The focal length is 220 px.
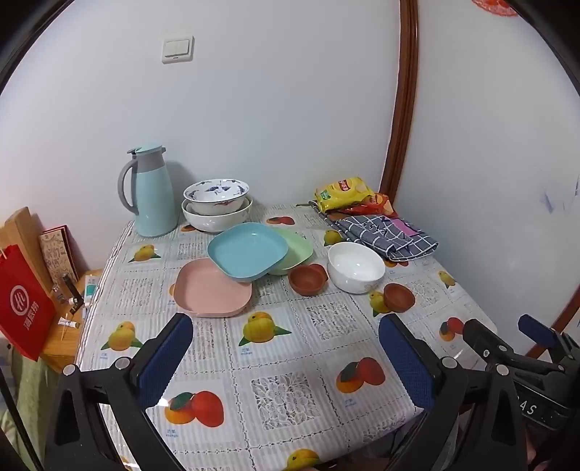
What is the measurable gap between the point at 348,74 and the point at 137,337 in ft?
2.99

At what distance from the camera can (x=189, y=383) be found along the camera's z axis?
0.25m

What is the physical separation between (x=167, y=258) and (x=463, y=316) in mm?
693

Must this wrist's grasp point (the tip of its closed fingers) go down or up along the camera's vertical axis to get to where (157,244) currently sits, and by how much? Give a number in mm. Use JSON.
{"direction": "up", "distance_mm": 54}

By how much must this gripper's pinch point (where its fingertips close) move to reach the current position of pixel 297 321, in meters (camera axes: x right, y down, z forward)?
(0.019, 0.083, 0.236)

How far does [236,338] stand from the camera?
326 millimetres

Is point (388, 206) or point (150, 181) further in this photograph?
point (388, 206)

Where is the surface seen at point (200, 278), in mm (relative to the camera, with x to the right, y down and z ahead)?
(-170, 52, 415)

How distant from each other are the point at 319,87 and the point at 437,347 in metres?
0.77

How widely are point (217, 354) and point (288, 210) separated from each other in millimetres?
516

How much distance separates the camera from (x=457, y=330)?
347 millimetres

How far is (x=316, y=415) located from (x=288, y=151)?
2.272 ft

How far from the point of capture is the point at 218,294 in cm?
39.0

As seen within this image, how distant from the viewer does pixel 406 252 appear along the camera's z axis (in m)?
0.54

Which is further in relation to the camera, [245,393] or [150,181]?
[150,181]

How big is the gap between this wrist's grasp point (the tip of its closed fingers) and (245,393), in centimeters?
20.5

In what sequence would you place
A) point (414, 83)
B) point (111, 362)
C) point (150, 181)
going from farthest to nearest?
1. point (414, 83)
2. point (150, 181)
3. point (111, 362)

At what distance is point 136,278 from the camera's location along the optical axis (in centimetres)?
39.3

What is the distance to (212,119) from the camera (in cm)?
53.5

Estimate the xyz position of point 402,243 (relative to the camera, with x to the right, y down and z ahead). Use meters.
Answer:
(0.314, -0.023, 0.548)

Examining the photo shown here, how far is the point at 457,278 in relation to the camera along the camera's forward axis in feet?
1.92

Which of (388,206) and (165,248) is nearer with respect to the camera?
(165,248)

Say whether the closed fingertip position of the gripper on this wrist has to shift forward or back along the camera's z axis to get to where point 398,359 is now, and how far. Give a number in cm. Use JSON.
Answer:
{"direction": "back", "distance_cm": 4.7}

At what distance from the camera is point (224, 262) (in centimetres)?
42.3

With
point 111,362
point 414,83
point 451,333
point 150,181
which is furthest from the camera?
point 414,83

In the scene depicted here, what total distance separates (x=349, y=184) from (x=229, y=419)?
2.260 ft

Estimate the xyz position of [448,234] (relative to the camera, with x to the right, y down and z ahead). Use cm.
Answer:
(55.0, -6.1, 61.0)
